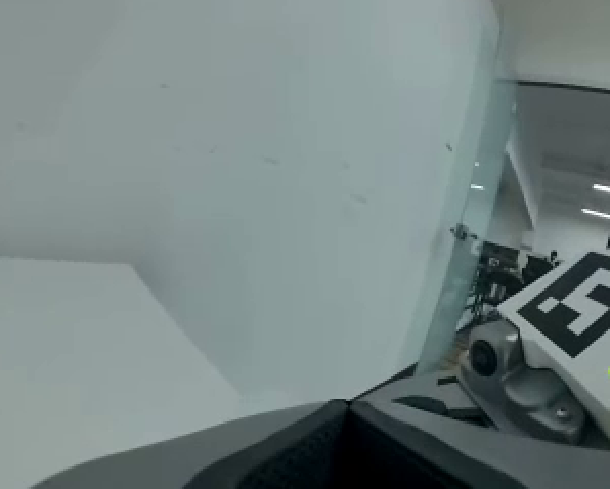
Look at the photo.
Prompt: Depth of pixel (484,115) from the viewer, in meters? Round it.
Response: about 1.68 meters

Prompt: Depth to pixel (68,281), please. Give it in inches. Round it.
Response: about 14 inches

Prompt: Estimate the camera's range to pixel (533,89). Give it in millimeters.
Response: about 1993 millimeters

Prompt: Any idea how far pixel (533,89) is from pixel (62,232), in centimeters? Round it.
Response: about 302 centimeters

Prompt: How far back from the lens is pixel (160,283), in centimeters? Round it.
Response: about 61 centimeters

